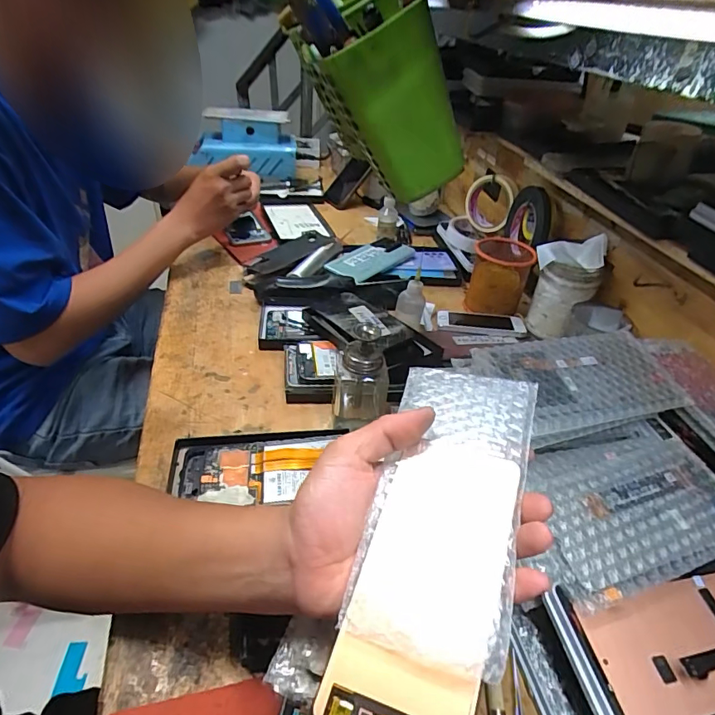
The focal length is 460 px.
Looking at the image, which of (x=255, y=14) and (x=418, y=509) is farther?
(x=255, y=14)

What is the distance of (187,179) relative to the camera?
85.9 cm

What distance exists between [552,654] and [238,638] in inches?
8.76

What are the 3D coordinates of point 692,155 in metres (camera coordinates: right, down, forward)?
(0.341, -0.206, 0.471)

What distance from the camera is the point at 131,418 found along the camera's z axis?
27.83 inches

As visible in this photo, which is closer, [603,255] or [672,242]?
[672,242]

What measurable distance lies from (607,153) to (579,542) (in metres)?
0.48

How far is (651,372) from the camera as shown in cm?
41.0

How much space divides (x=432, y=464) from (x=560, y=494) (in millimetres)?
128

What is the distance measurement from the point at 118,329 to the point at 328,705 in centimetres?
74.7

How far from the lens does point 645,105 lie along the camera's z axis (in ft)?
1.98

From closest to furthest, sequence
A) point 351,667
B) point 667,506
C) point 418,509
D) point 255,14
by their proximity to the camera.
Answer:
point 351,667, point 418,509, point 667,506, point 255,14

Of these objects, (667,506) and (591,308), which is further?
(591,308)

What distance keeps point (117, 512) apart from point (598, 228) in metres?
0.62

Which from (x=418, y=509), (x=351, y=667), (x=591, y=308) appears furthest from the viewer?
(x=591, y=308)

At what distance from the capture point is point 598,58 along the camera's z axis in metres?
0.23

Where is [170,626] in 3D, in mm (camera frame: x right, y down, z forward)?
(-135, 194, 334)

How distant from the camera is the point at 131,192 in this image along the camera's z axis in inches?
36.12

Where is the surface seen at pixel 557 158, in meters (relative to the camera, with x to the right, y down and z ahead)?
(0.251, -0.250, 0.580)

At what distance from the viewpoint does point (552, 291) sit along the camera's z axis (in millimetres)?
592

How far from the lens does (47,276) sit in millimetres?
570

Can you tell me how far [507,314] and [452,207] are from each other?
0.40 m

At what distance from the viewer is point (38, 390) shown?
2.176 ft
